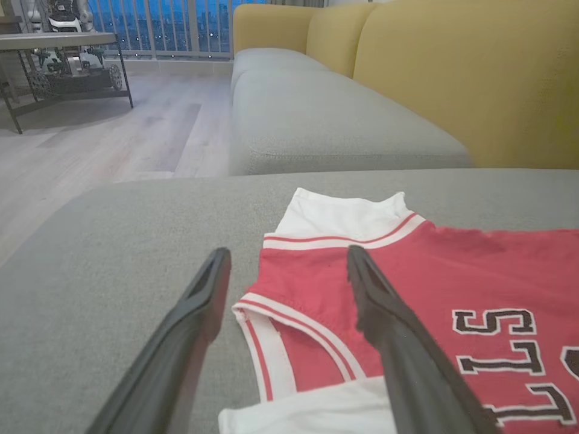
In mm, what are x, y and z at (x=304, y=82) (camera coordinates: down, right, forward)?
(-493, 55, 1068)

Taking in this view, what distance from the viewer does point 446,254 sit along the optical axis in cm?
28.1

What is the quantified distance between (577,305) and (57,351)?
1.313 feet

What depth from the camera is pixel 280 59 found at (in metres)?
1.674

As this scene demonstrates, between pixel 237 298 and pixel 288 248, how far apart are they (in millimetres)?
66

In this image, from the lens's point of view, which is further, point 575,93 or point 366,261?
point 575,93

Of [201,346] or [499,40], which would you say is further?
[499,40]

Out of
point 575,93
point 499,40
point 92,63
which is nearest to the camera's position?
point 575,93

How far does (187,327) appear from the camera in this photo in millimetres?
72

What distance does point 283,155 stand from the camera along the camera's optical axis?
61.4 centimetres

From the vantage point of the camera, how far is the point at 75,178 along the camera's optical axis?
1137 millimetres

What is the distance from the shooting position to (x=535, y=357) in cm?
20.5

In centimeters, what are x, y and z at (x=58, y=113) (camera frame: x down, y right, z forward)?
(-65.8, -146.3, 178.1)

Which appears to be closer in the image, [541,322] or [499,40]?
[541,322]

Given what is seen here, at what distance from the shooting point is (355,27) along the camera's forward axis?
4.783ft

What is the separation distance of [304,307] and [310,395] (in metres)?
0.064

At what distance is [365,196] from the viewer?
0.377 metres

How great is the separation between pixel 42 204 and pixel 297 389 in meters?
1.197

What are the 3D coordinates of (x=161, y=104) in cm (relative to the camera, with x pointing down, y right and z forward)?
(-78.8, -89.4, 202.0)

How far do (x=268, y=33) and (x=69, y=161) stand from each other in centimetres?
179.8

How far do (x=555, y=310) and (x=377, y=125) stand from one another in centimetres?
56.5

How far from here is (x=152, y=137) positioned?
152.2 cm

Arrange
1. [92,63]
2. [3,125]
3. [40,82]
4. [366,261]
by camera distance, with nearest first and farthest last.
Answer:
[366,261] → [3,125] → [40,82] → [92,63]
